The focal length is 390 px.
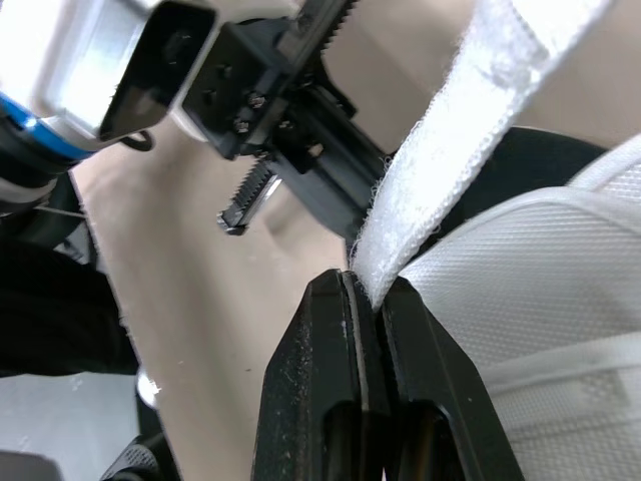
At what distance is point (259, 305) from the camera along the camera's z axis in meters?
0.21

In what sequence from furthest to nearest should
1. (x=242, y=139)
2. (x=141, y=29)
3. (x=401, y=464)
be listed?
1. (x=242, y=139)
2. (x=141, y=29)
3. (x=401, y=464)

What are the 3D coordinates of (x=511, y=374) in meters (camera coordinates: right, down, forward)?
(0.042, 0.030, 0.086)

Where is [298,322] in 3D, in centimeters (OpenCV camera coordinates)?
(-0.4, 1.4, 7.0)

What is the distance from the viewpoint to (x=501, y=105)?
5.7 cm

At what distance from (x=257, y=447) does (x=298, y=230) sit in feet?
0.51

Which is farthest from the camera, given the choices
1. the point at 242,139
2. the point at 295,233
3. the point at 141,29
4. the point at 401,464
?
the point at 295,233

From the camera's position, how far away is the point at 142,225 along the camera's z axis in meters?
0.26

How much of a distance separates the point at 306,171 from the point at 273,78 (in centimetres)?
3.1

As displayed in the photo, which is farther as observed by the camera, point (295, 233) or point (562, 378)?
point (295, 233)

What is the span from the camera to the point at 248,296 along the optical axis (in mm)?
216

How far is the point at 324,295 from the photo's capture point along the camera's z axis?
7.2 centimetres

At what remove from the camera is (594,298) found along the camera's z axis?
0.290ft

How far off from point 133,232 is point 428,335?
249 millimetres

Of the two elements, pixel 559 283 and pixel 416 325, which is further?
pixel 559 283

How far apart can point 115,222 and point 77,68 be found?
20.5 cm

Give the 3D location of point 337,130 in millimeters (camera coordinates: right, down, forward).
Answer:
(5, -37, 130)

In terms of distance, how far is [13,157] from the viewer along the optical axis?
0.18 meters

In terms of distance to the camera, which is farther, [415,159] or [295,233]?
[295,233]

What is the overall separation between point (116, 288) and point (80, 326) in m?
0.71

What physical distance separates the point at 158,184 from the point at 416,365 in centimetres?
24.2

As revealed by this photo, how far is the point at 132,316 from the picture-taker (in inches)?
10.05

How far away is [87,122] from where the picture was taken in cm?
9.6
